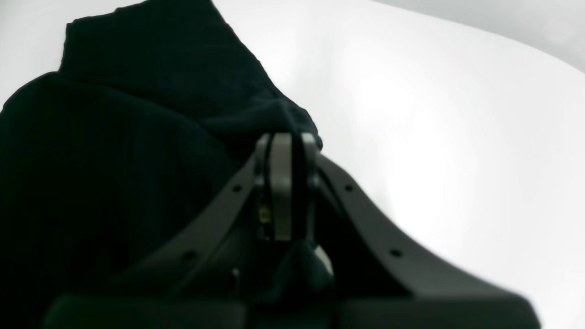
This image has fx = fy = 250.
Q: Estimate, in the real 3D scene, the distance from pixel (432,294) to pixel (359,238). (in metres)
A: Somewhere around 0.020 metres.
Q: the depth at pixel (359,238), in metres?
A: The depth is 0.064 metres.
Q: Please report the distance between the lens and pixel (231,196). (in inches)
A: The depth is 3.2 inches.
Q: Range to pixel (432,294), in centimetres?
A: Around 4.7 centimetres.
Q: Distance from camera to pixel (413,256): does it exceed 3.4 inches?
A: No
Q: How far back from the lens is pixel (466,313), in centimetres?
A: The camera is 3.7 centimetres from pixel (466,313).
